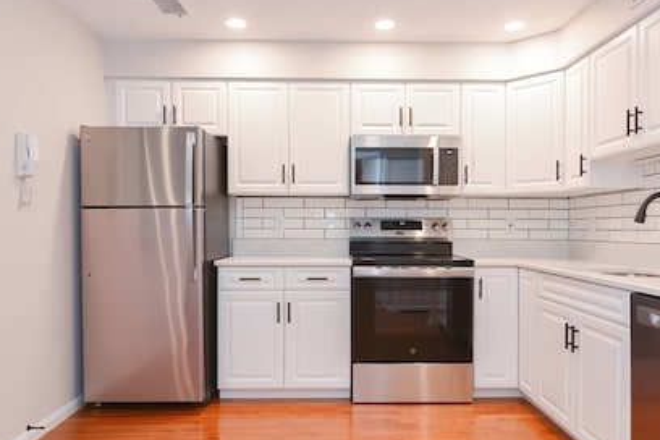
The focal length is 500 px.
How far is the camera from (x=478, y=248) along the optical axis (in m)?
3.75

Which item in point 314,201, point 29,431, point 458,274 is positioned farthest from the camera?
point 314,201

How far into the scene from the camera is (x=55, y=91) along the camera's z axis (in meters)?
2.91

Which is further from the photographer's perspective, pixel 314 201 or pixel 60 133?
pixel 314 201

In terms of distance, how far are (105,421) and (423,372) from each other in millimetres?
1927

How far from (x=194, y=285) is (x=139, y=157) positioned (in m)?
0.84

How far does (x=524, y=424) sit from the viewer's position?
2.78 metres

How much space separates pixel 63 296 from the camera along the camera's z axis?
2938mm

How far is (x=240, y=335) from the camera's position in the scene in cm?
317

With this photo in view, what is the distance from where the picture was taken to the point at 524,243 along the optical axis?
147 inches

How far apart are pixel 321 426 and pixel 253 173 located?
173 centimetres

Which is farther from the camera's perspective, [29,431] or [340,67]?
[340,67]

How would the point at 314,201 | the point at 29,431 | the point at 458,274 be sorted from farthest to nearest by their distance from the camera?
the point at 314,201
the point at 458,274
the point at 29,431

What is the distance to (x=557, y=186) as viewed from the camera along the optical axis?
10.7ft

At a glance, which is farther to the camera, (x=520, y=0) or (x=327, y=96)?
(x=327, y=96)

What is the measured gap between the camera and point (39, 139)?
274cm

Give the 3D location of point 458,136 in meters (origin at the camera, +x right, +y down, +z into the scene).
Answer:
(0.90, -0.57, 3.45)

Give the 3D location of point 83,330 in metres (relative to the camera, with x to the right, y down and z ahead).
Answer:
(-1.51, 0.68, 3.04)

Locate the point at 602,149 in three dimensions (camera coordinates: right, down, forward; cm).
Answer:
(154, -39, 279)

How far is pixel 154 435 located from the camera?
2680 mm

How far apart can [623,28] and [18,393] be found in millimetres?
3616

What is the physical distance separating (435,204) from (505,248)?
0.63 metres

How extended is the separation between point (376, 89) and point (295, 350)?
1.87m
